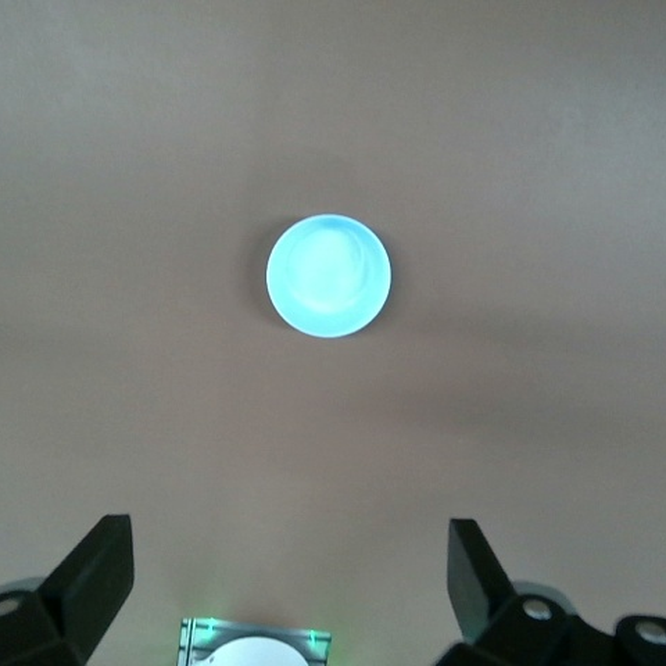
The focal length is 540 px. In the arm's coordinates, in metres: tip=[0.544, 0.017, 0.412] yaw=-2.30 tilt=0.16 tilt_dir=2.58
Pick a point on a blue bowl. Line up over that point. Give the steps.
Blue bowl: pixel (328, 274)
Where the gripper would land: (305, 285)
Offset right in the picture ≈ 0.023 m
Offset up in the picture ≈ 0.011 m
Picture right, in the arm's axes = (cos(yaw), sin(yaw)) = (cos(-2.30), sin(-2.30)) = (-0.666, -0.746)
Picture up, in the arm's axes = (-sin(yaw), cos(yaw)) = (0.746, -0.666)
Move = offset right × picture right + offset up × picture up = 0.023 × (-0.666, -0.746) + 0.011 × (0.746, -0.666) = (-0.007, -0.024) m
Goal = tip + move = (0.544, 0.017) + (-0.007, -0.024) = (0.537, -0.007) m
Length of the move = √((-0.007)² + (-0.024)²) = 0.025 m
Lined up already (within 0.02 m)? 0.025 ≥ 0.02, so no
